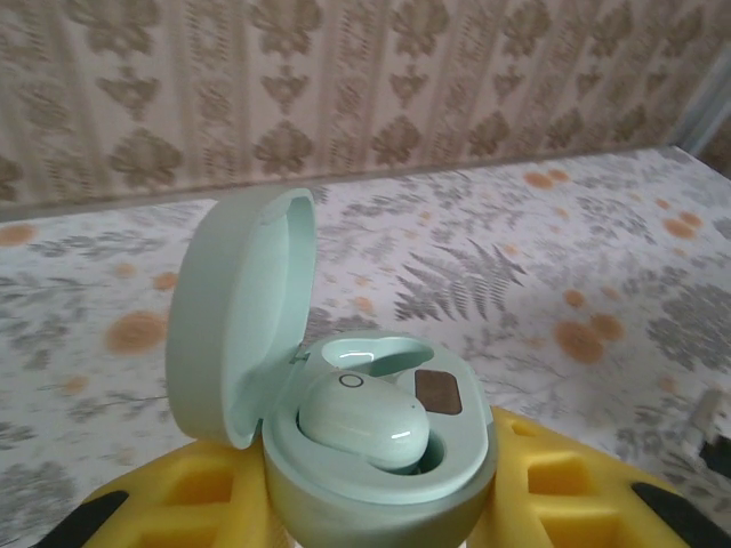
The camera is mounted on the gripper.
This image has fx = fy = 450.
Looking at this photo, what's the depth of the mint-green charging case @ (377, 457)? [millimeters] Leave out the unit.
64
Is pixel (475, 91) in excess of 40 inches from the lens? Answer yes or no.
no
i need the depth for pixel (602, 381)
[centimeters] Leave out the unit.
36.7
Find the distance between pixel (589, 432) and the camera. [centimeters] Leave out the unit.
33.2
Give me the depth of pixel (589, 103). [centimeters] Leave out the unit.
64.0
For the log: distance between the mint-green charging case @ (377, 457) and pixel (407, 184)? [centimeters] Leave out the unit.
48.7
